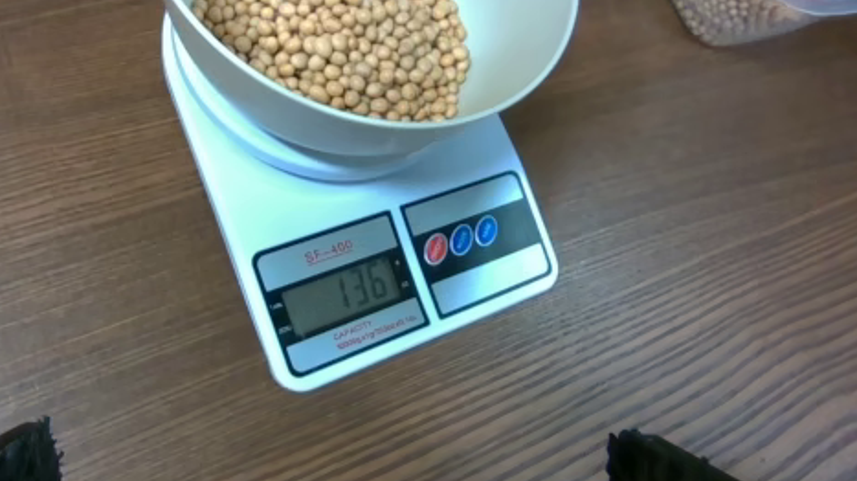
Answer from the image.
width of the display @ x=356, y=290? Answer: That'd be about 0.8 in.
Please tell me how long the display @ x=356, y=290 is. Answer: 2.0 in end to end.
How far off is the display @ x=356, y=290 from the white scale @ x=386, y=248? Answer: Straight line: 0.9 in.
What's the z-distance of the display @ x=356, y=290 from the camera? Answer: 10.4 in, roughly.
